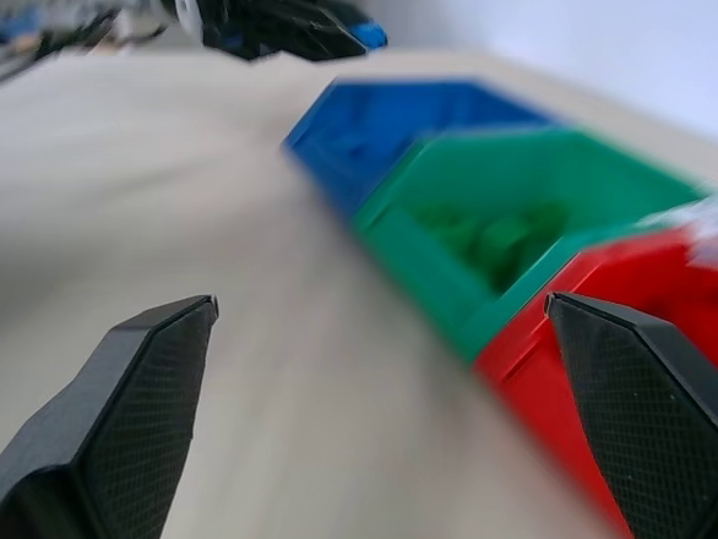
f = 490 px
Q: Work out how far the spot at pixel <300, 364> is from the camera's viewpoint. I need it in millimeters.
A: Roughly 233 mm.
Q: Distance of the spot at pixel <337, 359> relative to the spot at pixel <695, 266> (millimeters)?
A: Roughly 180 mm.
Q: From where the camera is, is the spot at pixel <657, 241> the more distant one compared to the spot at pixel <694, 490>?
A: Yep.
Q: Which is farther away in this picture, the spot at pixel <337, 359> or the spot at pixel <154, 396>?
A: The spot at pixel <337, 359>.
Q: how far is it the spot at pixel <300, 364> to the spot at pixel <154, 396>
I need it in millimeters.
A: Roughly 164 mm.
